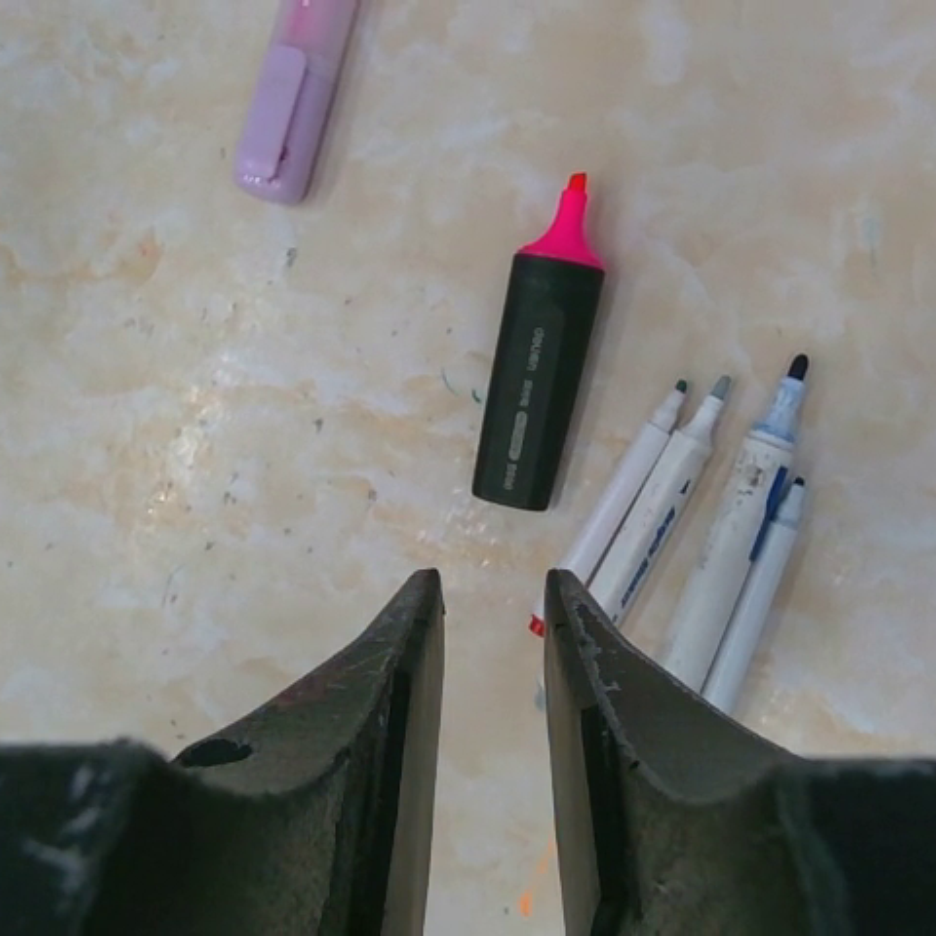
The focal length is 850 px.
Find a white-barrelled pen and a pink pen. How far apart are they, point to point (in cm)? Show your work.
White-barrelled pen: at (749, 619), depth ≈ 23.9 cm
Pink pen: at (283, 127), depth ≈ 26.0 cm
Gap across the image ≈ 20.3 cm
Depth gap = 26.0 − 23.9 = 2.1 cm
Distance = √(gap across the image² + depth gap²) = √(20.3² + 2.1²) = 20.4 cm
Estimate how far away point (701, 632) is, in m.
0.238
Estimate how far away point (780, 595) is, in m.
0.246
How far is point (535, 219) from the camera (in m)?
0.261
